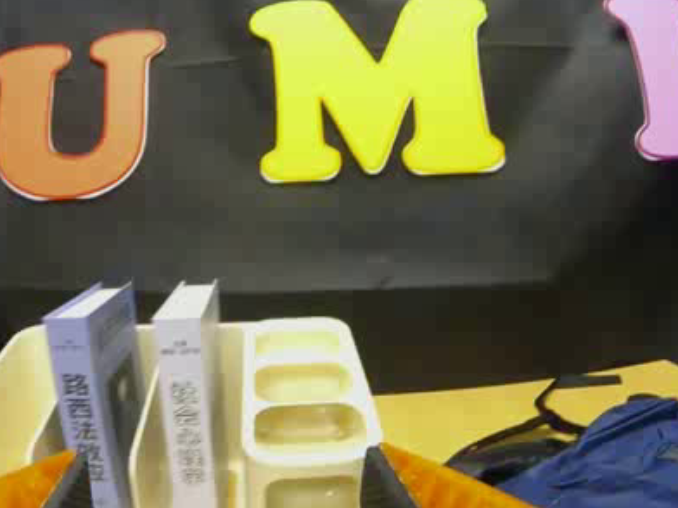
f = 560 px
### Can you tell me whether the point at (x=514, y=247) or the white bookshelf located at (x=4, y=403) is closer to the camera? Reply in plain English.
Depth-wise, of the point at (x=514, y=247) and the white bookshelf located at (x=4, y=403), the nearer is the white bookshelf located at (x=4, y=403).

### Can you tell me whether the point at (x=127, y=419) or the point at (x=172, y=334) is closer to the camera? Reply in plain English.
Depth-wise, of the point at (x=127, y=419) and the point at (x=172, y=334), the nearer is the point at (x=172, y=334).

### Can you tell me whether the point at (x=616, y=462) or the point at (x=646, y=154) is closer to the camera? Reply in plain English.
Depth-wise, of the point at (x=616, y=462) and the point at (x=646, y=154), the nearer is the point at (x=616, y=462).

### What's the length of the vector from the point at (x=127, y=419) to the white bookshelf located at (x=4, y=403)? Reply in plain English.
The direct distance between the point at (x=127, y=419) and the white bookshelf located at (x=4, y=403) works out to 13.2cm.

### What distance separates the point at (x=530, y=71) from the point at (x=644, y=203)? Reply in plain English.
The Euclidean distance from the point at (x=530, y=71) to the point at (x=644, y=203) measures 28.1cm.

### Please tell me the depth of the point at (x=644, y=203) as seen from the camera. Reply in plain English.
In camera coordinates, the point at (x=644, y=203) has a depth of 74.4cm.

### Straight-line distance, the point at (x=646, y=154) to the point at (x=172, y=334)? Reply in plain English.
Measured point to point, the point at (x=646, y=154) and the point at (x=172, y=334) are 72.5cm apart.

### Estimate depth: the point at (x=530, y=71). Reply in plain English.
In this image, the depth of the point at (x=530, y=71) is roughly 73.2cm.

